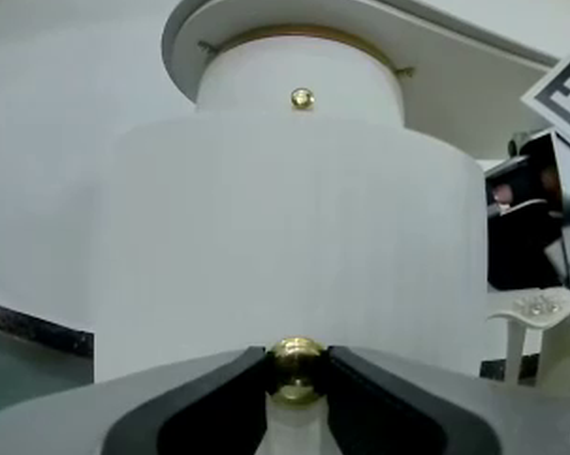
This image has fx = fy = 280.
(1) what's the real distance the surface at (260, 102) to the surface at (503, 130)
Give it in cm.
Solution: Around 62.0 cm
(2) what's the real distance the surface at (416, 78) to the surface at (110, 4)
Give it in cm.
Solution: Around 136.1 cm
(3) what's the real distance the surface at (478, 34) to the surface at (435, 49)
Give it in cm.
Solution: Around 7.2 cm
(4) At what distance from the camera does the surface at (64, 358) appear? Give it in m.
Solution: Around 0.748 m
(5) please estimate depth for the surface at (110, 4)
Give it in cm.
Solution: Around 95.4 cm
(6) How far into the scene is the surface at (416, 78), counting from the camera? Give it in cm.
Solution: Around 43.6 cm
